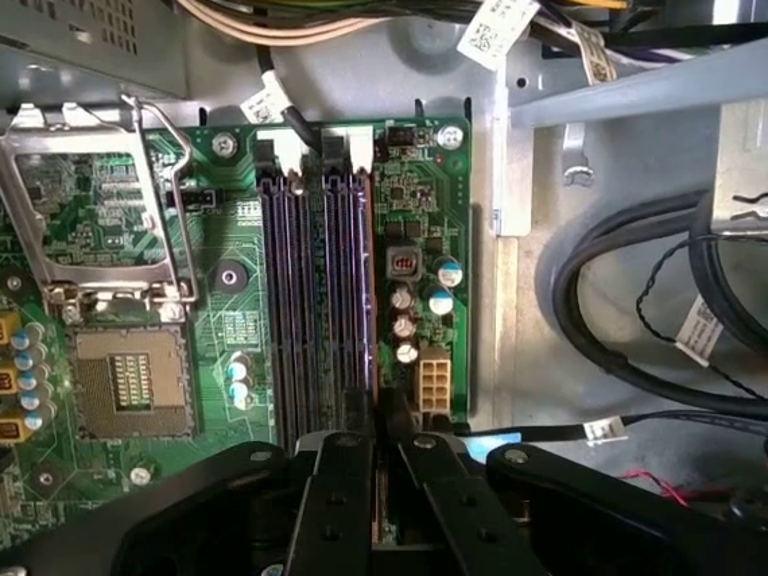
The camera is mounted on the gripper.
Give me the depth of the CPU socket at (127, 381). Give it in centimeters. 18.7cm
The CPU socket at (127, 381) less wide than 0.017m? no
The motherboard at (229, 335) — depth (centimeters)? 18.3cm
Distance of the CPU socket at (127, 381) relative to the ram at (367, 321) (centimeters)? 8.8cm
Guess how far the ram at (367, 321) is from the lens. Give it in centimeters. 17.1cm
